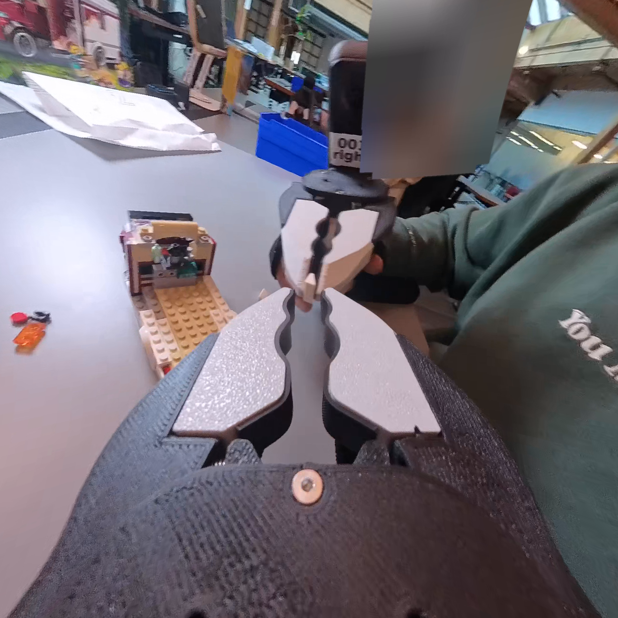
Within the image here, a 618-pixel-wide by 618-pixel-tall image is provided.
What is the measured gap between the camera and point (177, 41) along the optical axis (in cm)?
272.8

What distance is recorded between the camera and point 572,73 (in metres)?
4.742

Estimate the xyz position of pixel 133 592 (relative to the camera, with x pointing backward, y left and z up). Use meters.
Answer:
(-0.038, 0.026, -0.041)

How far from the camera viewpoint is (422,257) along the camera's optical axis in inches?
14.30

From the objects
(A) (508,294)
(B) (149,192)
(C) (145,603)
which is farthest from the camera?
(B) (149,192)

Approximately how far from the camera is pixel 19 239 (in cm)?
21.8

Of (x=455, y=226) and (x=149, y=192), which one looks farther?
(x=455, y=226)

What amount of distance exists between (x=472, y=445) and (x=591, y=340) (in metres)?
0.205

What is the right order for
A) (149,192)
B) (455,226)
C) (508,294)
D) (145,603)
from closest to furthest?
(145,603) < (508,294) < (149,192) < (455,226)

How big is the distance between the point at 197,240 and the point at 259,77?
19.577 ft

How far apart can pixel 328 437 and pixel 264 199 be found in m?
0.414

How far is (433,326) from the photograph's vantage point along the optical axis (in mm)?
391

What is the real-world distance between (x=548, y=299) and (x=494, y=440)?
233 millimetres

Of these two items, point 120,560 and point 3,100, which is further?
point 3,100

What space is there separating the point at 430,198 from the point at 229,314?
50.30 inches

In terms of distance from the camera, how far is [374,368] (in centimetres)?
8.1

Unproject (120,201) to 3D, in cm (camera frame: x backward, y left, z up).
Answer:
(-30.5, 22.2, 12.6)

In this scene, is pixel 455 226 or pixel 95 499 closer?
pixel 95 499

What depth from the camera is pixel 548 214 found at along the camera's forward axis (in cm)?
26.5

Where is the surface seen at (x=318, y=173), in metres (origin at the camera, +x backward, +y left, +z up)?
(-0.228, -0.008, 0.119)

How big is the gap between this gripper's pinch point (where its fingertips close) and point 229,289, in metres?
0.154

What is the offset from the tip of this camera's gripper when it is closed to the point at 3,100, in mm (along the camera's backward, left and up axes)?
(-220, 428, 283)

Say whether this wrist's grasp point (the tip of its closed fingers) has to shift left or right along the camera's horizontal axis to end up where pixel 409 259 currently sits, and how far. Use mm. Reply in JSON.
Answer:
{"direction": "right", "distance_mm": 141}

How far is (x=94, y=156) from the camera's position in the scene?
35.2 cm

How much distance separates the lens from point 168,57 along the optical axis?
302.9 centimetres

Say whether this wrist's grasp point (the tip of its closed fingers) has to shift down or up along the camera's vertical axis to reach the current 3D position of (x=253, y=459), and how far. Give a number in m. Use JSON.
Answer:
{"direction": "down", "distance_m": 0.042}

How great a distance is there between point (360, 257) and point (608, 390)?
0.592 feet
